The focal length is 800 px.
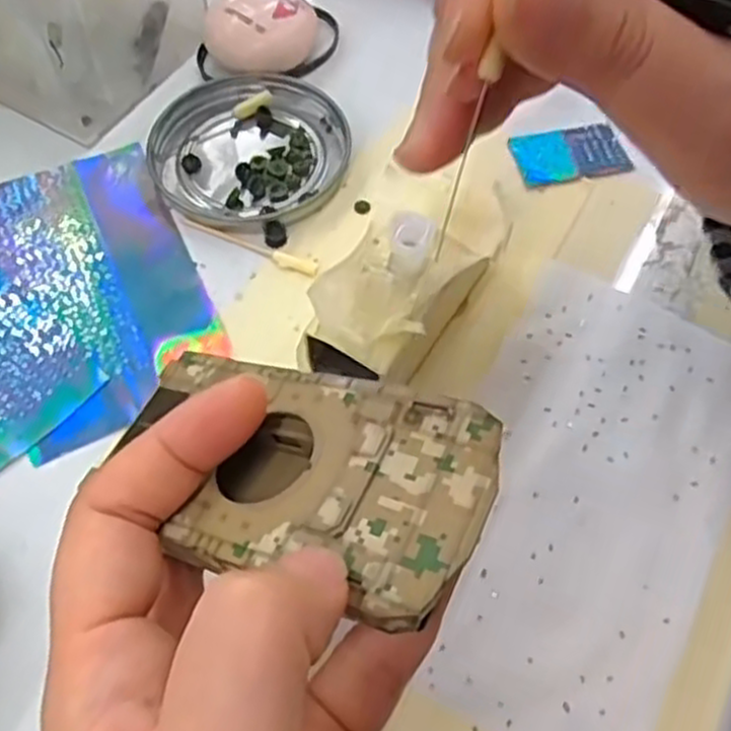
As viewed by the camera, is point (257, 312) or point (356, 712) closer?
point (356, 712)

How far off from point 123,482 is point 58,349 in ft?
0.421

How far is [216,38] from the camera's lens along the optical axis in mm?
338

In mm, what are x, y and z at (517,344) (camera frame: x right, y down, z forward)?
(53, -7, 282)

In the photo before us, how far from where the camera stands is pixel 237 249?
0.988ft

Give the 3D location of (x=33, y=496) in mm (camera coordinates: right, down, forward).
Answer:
(-106, 42, 254)

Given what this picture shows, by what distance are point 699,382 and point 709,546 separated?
59 millimetres

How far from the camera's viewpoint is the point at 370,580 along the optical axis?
0.152 metres

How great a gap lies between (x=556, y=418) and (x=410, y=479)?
0.388ft

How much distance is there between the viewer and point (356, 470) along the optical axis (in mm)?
168

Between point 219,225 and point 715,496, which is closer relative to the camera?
point 715,496

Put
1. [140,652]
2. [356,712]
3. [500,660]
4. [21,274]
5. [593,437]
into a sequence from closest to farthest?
[140,652] → [356,712] → [500,660] → [593,437] → [21,274]

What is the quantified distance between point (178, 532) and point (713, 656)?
0.157 meters

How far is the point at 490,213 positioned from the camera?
0.271 metres

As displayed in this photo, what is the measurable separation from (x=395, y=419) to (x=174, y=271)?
0.152 meters

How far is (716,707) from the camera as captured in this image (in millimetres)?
226

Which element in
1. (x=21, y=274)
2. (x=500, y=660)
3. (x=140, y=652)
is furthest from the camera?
(x=21, y=274)

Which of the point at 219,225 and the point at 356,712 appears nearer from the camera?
the point at 356,712

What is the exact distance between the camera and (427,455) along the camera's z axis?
0.166m

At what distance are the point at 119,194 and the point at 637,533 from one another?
22.6 centimetres

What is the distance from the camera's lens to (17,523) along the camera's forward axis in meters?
0.250

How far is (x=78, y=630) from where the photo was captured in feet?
0.497

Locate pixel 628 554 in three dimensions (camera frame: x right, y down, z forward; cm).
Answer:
(7.9, 5.7, 24.6)
